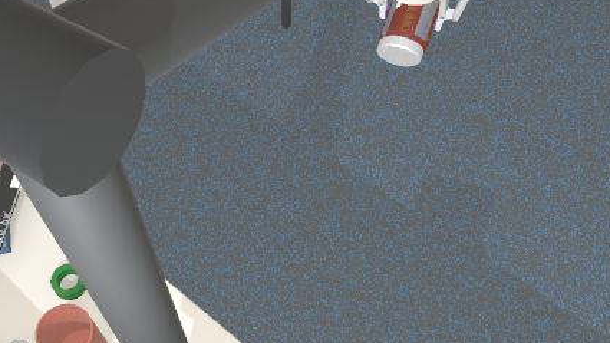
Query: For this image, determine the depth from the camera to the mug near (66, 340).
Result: 0.97 m
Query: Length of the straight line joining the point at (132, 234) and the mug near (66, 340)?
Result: 0.60 m
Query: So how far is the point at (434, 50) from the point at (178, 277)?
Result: 0.96 m
